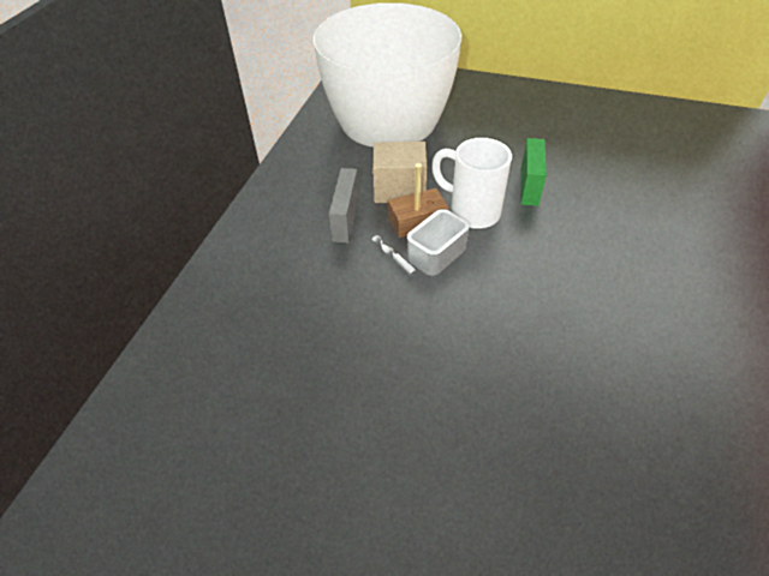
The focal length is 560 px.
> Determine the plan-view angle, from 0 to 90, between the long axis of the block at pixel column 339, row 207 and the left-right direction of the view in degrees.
83
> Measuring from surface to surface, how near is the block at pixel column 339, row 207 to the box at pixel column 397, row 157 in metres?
0.023
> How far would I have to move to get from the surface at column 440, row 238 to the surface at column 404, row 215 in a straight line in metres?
0.057
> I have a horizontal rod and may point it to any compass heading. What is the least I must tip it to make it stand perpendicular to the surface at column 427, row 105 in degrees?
11
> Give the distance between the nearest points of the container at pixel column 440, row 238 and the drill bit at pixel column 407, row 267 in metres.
0.006
